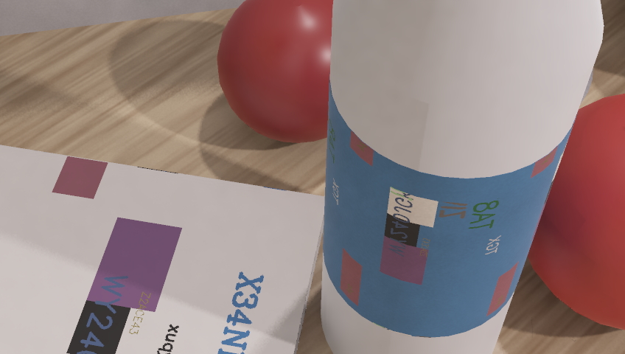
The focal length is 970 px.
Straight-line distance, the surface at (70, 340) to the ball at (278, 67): 11 centimeters.
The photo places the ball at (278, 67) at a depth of 33 centimeters.
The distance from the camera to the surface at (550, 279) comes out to 30 centimeters.
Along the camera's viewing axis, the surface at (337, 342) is 31 centimeters out.
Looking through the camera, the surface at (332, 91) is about 23 centimeters away.
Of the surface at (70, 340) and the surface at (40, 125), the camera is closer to the surface at (70, 340).
